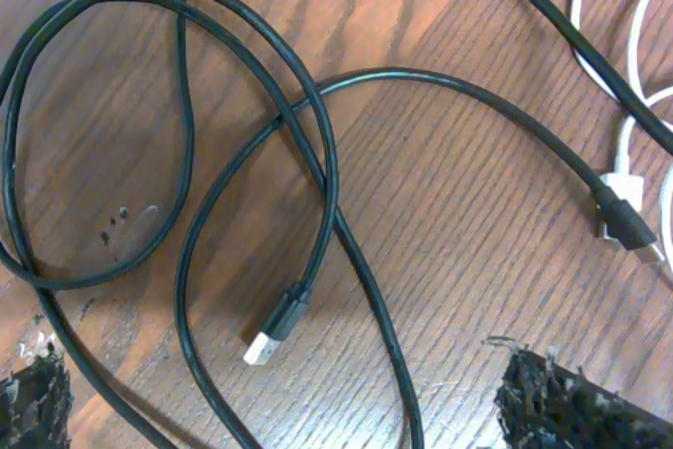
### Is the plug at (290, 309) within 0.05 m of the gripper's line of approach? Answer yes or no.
Yes

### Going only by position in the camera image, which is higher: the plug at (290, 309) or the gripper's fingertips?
The plug at (290, 309)

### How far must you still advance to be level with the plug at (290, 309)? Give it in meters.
0.064 m

